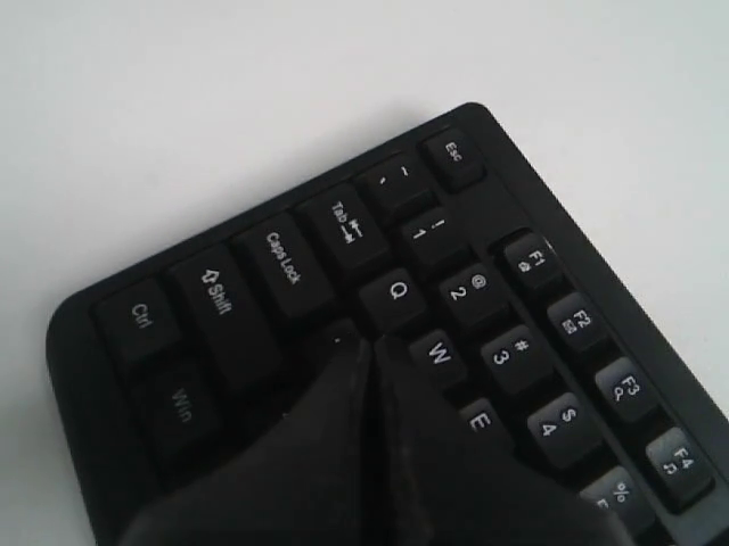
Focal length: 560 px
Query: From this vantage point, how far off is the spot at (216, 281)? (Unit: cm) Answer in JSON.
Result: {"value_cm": 14.5}
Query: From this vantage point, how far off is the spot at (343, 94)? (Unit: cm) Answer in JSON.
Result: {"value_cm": 19.5}
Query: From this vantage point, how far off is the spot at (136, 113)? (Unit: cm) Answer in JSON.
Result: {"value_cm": 18.5}
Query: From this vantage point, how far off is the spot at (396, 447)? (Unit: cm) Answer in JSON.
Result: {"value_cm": 7.3}
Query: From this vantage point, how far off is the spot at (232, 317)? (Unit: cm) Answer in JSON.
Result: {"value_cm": 14.2}
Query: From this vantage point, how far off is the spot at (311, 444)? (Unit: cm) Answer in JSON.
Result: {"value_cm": 7.3}
